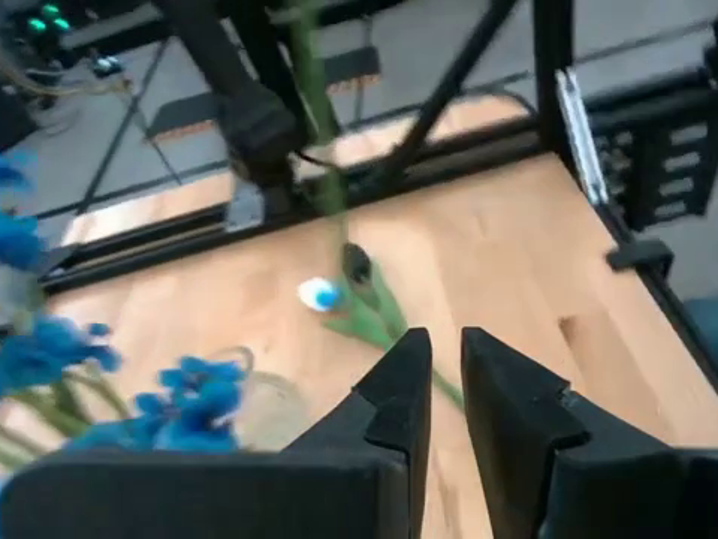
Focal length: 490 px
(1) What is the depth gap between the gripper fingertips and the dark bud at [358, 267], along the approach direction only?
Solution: That'd be 405 millimetres.
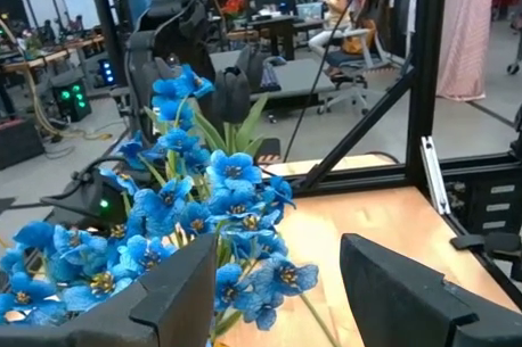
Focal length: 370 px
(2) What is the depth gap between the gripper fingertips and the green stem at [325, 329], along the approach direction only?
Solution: That'd be 287 millimetres.
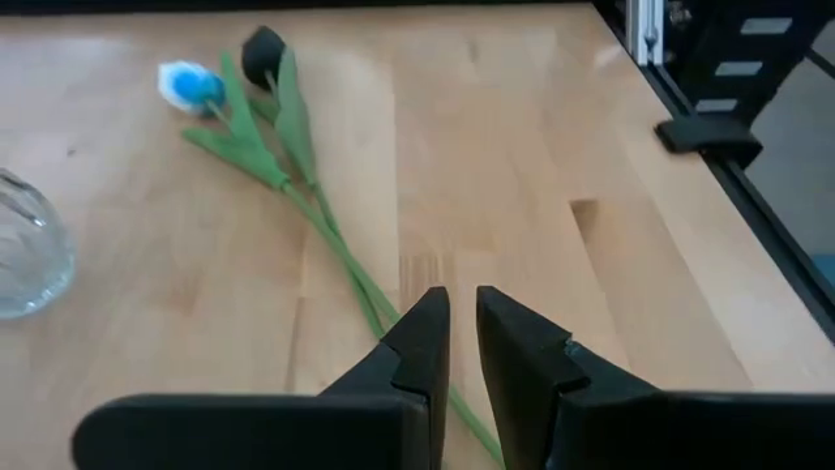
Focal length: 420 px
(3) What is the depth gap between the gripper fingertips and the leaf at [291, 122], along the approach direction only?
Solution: That'd be 161 millimetres.
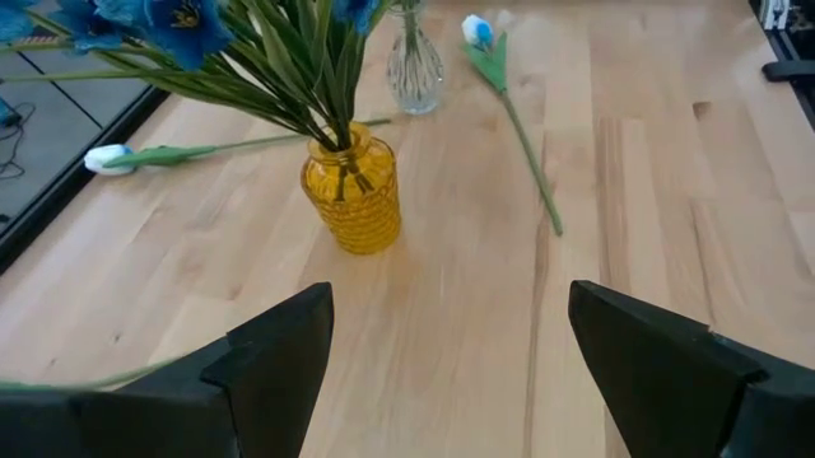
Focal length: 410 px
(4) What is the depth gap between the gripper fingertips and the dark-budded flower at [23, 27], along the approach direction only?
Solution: That'd be 71 millimetres.
